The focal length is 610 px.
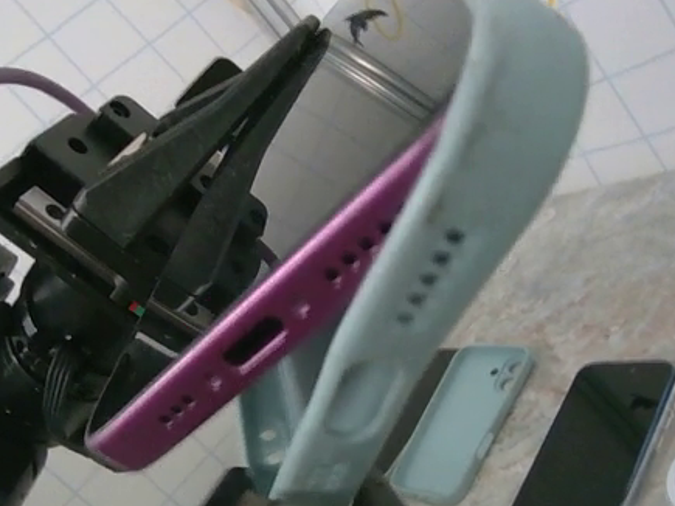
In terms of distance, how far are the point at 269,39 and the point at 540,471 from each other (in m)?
0.64

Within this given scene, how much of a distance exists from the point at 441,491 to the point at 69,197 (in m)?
0.37

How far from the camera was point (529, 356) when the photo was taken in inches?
20.02

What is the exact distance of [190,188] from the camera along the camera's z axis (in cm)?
18.4

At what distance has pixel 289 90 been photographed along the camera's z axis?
0.533 feet

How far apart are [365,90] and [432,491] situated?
0.38 meters

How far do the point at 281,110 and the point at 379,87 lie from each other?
1.08 inches

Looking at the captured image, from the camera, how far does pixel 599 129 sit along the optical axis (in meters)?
0.65

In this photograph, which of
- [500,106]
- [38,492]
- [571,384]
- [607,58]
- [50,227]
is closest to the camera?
[500,106]

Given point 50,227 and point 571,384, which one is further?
point 571,384

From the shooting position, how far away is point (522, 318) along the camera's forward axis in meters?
0.57

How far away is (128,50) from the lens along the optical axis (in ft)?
2.40

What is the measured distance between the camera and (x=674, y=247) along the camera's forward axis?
512 mm

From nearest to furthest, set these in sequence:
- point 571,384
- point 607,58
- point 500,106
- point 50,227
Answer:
point 500,106 → point 50,227 → point 571,384 → point 607,58

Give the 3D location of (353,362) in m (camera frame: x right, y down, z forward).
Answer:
(0.002, 0.012, 0.066)

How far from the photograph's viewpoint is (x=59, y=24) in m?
0.70

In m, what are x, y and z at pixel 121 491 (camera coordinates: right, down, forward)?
(-0.252, 0.278, 0.681)

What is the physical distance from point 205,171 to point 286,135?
32 millimetres

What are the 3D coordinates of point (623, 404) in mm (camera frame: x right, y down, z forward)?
(183, 98, 400)

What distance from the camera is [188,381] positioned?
0.10 m

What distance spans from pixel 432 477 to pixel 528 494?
93mm

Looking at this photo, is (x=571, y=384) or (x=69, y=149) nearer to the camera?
(x=69, y=149)

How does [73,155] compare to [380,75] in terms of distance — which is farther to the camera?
[73,155]
